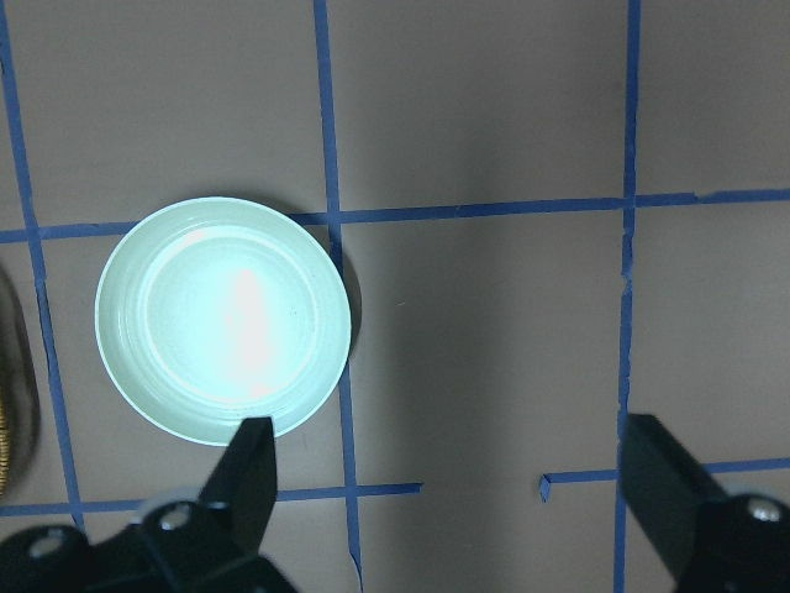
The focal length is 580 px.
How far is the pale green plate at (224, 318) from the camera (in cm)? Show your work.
Real size ≈ 19.4 cm
Opposite edges: (98, 341), (346, 297)
Size in the image = √((346 - 98)² + (341 - 297)²) = 252 px
Depth = focal length · real size / size in the image = 580 · 19.4 / 252 = 44.7 cm
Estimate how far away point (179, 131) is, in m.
0.44
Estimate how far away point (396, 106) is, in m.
0.44
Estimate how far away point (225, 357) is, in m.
0.47
